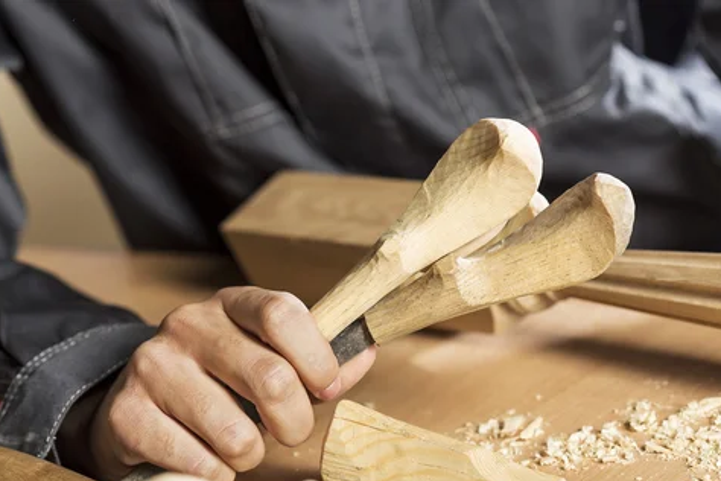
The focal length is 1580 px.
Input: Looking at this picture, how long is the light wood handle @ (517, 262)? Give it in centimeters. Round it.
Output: I'd put the light wood handle @ (517, 262) at 14 centimeters.
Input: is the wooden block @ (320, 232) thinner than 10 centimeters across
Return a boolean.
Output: True
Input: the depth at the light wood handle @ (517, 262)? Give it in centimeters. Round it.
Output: I'd estimate 75 centimeters.
